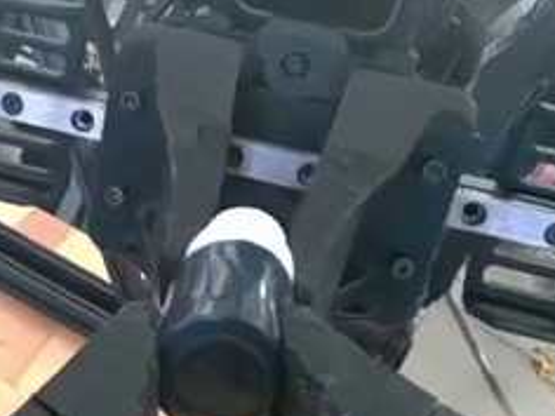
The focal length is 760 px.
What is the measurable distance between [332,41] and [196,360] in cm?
12.6

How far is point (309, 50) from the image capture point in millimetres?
199

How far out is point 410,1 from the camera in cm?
20.9

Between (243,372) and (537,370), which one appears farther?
(537,370)

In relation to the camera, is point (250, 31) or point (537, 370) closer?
point (250, 31)

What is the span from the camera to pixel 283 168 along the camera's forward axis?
7.85 inches

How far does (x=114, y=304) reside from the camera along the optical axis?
640mm

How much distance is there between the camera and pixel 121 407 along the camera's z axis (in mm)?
73

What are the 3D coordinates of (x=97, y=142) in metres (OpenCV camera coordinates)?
(-0.050, -0.018, 0.206)

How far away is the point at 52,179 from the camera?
213 mm

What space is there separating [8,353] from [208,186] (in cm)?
43.2

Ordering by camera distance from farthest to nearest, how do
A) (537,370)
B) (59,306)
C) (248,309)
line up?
(537,370), (59,306), (248,309)

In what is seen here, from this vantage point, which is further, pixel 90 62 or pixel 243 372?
pixel 90 62

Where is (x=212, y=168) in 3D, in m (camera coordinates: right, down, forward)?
(-0.014, -0.008, 0.159)

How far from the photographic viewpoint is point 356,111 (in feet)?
0.59

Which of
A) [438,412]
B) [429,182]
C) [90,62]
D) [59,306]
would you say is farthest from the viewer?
[59,306]

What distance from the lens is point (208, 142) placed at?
0.545 feet

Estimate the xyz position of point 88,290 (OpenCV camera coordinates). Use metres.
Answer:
(-0.163, 0.071, 0.640)

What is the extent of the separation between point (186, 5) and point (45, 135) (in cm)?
5.4

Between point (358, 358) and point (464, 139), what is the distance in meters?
0.10

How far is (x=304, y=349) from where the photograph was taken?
94 mm

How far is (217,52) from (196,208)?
0.05 m

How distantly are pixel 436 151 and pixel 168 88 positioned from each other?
0.207 feet
